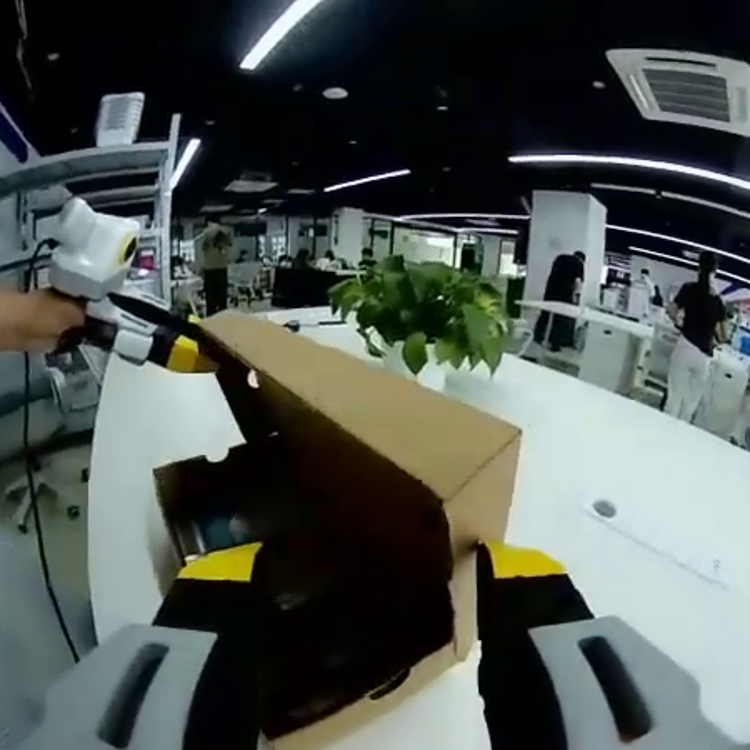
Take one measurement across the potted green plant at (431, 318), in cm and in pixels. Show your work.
Actual size: about 38.3 cm
Endpoints: (330, 302), (511, 331)
Size in pixels = sqrt((511 - 330)^2 + (331 - 302)^2) = 183 px
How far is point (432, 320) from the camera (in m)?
0.628
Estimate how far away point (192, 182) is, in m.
4.871
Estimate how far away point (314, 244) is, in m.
6.113
